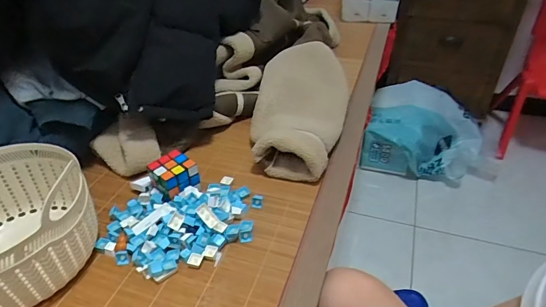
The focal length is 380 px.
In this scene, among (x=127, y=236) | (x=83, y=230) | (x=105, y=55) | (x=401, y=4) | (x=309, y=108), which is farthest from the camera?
(x=401, y=4)

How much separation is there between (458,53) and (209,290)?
131.6 cm

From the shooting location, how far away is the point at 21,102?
630 mm

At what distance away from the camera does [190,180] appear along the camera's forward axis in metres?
0.619

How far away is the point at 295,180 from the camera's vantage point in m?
0.657

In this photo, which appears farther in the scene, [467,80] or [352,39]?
[467,80]

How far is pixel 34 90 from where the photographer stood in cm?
63.0

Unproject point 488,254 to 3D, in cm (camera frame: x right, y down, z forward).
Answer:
(63.1, 29.6, 110.9)

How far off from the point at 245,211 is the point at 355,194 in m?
0.762

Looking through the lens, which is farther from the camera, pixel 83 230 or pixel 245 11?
pixel 245 11

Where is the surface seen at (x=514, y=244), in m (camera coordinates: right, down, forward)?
(0.717, 0.270, 1.124)

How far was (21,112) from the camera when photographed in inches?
24.75

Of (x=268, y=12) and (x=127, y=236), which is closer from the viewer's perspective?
(x=127, y=236)

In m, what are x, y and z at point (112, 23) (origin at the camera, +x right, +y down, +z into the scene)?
(-0.275, -0.222, 0.648)

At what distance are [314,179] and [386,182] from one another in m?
0.778

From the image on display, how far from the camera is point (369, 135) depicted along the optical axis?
4.263 ft

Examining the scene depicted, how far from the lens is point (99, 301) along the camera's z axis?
0.492m

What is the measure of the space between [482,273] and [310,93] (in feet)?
2.381

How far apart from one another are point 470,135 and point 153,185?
4.185ft

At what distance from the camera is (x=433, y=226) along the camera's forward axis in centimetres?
119.1

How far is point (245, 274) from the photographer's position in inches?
20.41

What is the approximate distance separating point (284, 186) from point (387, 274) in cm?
58.6

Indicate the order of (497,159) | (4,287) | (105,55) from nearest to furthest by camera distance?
(4,287), (105,55), (497,159)
